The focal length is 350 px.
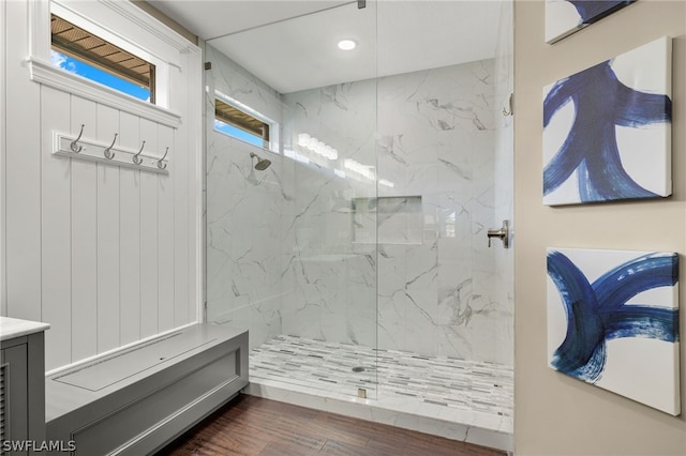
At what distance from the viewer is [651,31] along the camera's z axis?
94cm

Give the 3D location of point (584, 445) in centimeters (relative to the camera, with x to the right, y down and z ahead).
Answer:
(77, 69, 112)

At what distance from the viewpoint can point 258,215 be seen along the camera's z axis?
293cm

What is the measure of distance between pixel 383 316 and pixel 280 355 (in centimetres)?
91

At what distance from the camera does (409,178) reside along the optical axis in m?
2.97

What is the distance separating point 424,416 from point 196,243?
186cm

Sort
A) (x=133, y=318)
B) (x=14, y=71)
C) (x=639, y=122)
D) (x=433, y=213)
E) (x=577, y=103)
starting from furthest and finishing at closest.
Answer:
(x=433, y=213)
(x=133, y=318)
(x=14, y=71)
(x=577, y=103)
(x=639, y=122)

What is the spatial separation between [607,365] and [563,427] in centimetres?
31

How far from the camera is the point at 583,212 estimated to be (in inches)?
44.3

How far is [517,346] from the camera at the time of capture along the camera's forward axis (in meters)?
1.39

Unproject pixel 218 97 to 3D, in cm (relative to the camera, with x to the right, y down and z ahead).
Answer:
(-96, -100, 272)

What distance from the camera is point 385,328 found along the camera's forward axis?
9.90 feet

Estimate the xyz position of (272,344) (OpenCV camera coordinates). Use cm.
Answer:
(-58, 96, 292)

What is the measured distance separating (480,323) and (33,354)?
2688 mm

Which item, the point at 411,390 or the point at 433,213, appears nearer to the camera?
the point at 411,390

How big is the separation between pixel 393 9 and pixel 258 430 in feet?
8.62

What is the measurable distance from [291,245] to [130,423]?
1688 mm

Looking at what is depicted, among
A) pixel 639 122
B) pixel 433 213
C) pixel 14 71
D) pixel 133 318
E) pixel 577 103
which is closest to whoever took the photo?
pixel 639 122

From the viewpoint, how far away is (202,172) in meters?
2.58

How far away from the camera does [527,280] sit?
1.34 meters

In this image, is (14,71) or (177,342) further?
(177,342)

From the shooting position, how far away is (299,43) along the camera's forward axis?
101 inches

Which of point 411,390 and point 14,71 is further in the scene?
point 411,390
